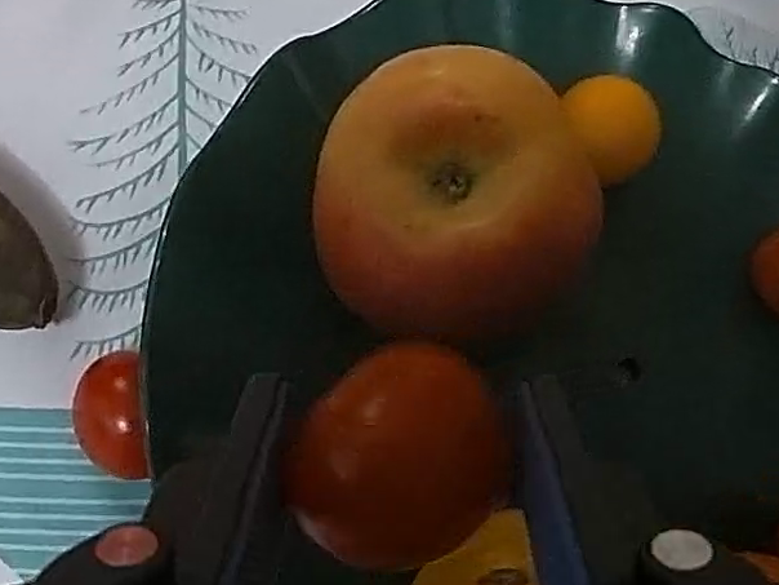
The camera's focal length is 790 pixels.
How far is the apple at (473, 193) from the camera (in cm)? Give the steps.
Actual span: about 6.1 cm
Opposite edges: (314, 193), (601, 193)
Span in the image = 601 - 314 = 287 px
Depth = focal length * actual span / span in the image = 790 * 6.1 / 287 = 16.8 cm
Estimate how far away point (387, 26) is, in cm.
21.5
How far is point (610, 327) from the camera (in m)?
0.209
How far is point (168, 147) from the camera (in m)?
0.209
